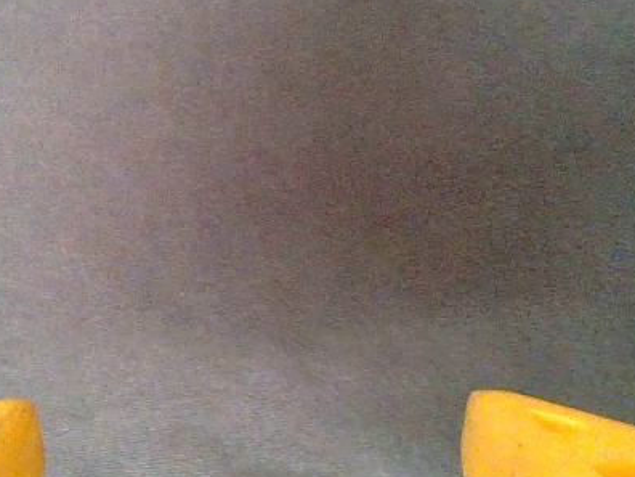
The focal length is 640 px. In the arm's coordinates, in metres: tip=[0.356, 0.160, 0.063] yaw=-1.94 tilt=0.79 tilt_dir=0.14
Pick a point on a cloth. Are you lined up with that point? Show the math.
Cloth: at (241, 137)
Going straight down, the gripper lands at: (352, 397)
Gap right in the image ≈ -0.024 m
Gap up in the image ≈ 0.062 m
Image right, in the arm's axes = (cos(yaw), sin(yaw)) = (cos(-1.94), sin(-1.94)) = (-0.361, -0.933)
Image up, in the arm's axes = (-sin(yaw), cos(yaw)) = (0.933, -0.361)
Move = gap right · image right + gap up · image up = -0.024 · (-0.361, -0.933) + 0.062 · (0.933, -0.361) = (0.067, 0.000) m
Goal = tip + move = (0.356, 0.160) + (0.067, 0.000) = (0.423, 0.160) m
Length of the move = √(0.067² + 0.000²) = 0.067 m
Lined up (within 0.02 m)? 0.067 ≥ 0.02, so no
